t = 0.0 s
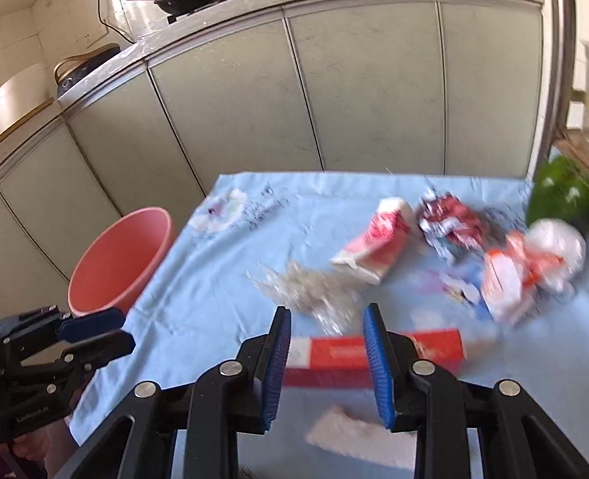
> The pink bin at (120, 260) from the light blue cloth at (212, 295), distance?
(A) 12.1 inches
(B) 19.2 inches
(A) 12.1 inches
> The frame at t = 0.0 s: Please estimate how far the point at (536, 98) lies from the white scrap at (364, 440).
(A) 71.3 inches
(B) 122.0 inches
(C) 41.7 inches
(C) 41.7 inches
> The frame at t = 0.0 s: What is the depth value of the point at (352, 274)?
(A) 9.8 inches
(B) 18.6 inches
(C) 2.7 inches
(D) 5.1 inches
(A) 9.8 inches
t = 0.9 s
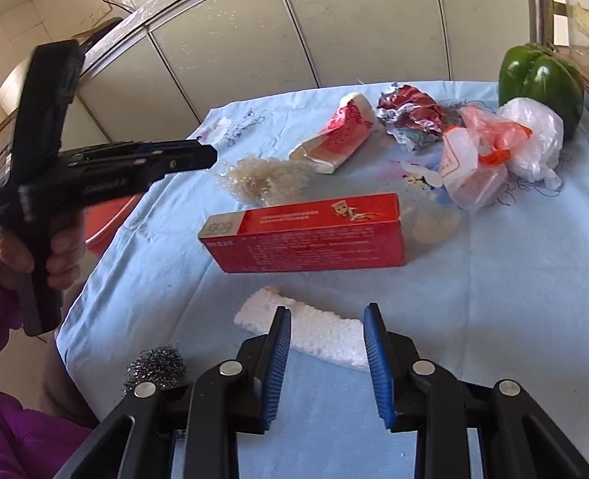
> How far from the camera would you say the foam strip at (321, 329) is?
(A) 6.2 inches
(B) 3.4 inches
(A) 6.2 inches
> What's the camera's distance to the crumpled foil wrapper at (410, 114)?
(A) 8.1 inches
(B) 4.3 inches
(A) 8.1 inches
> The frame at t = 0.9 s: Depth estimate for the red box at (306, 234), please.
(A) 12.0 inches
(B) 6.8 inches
(B) 6.8 inches
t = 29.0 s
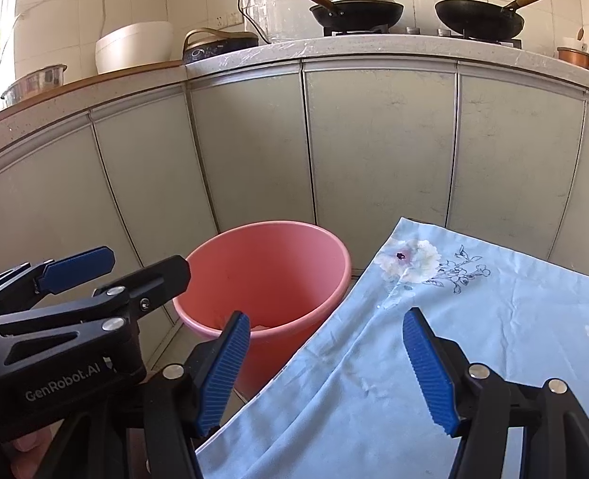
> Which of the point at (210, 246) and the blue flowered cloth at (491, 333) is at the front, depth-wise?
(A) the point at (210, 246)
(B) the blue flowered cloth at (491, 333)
(B) the blue flowered cloth at (491, 333)
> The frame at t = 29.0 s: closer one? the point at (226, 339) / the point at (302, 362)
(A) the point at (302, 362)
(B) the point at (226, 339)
(B) the point at (226, 339)
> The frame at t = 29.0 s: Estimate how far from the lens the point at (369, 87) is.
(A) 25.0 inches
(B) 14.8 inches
(A) 25.0 inches
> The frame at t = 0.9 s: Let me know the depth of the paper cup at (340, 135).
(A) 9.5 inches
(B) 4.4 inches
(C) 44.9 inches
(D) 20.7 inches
(A) 9.5 inches
